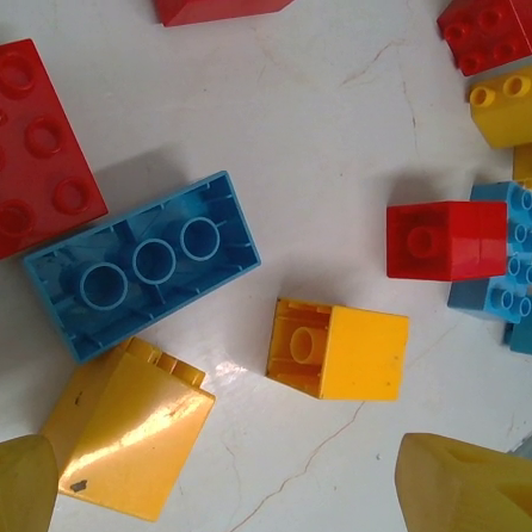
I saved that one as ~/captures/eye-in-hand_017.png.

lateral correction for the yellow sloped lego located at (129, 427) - Left.
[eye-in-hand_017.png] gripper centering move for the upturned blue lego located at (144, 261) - 23 millimeters to the left, then 19 millimeters up.
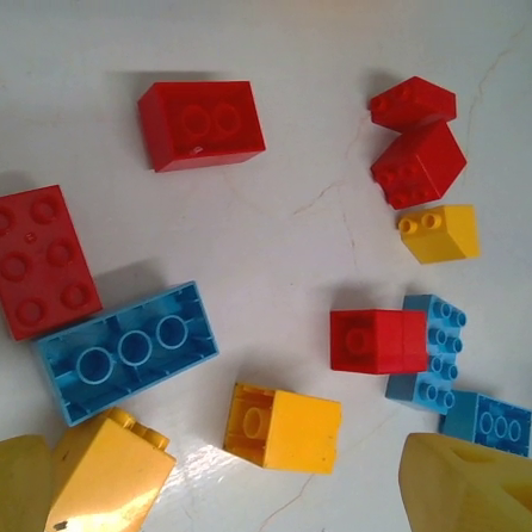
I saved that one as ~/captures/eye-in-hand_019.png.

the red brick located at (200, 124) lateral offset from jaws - 10 millimeters to the left.
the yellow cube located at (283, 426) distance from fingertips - 105 millimeters.
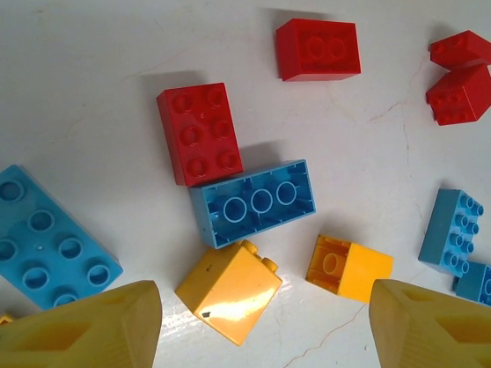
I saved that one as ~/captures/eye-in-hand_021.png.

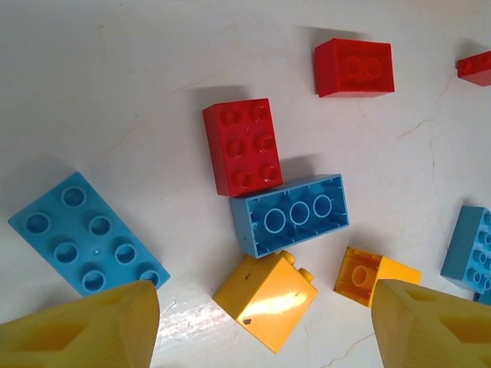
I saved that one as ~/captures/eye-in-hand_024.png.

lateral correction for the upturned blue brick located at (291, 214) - 16 millimeters to the right.
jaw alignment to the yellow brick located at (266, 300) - 1 millimeter to the right, then 60 millimeters down.
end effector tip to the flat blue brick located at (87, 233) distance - 91 millimeters.
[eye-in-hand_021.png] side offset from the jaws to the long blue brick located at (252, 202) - 6 millimeters to the left.
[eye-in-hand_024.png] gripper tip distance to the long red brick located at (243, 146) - 97 millimeters.
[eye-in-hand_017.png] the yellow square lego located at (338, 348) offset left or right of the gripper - 38 millimeters to the right.
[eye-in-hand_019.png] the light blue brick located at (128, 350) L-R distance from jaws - 36 millimeters to the left.
